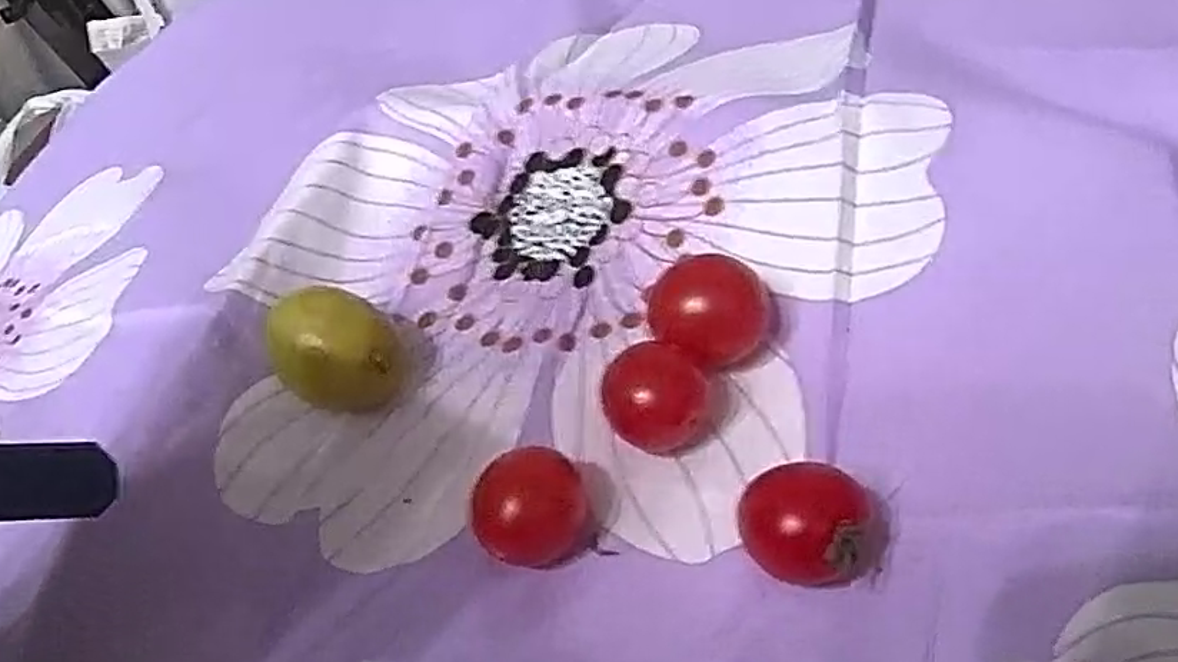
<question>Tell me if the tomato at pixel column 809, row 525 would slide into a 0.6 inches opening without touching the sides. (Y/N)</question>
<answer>N.</answer>
